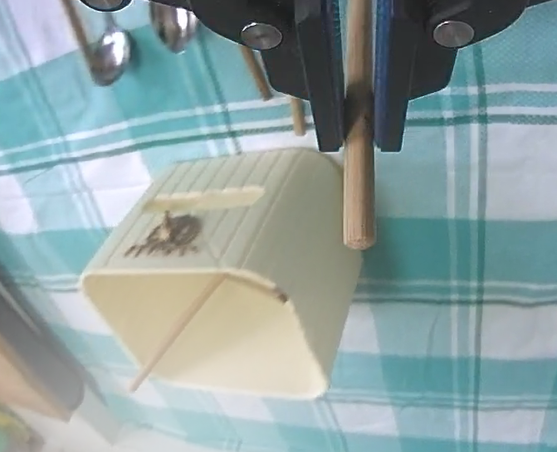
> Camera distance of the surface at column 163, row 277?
about 40.7 centimetres
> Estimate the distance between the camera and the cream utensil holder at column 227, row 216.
about 31.5 centimetres
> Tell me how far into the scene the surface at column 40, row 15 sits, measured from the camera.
about 35.0 centimetres
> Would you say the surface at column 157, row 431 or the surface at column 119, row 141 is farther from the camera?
the surface at column 157, row 431
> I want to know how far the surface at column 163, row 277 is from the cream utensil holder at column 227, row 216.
about 12.0 centimetres
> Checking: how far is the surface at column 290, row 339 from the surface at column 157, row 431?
about 53.9 centimetres
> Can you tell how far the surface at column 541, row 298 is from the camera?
about 37.4 centimetres
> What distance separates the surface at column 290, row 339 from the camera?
about 38.1 centimetres
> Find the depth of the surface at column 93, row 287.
about 34.4 centimetres
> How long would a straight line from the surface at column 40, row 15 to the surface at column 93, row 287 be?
about 21.5 centimetres
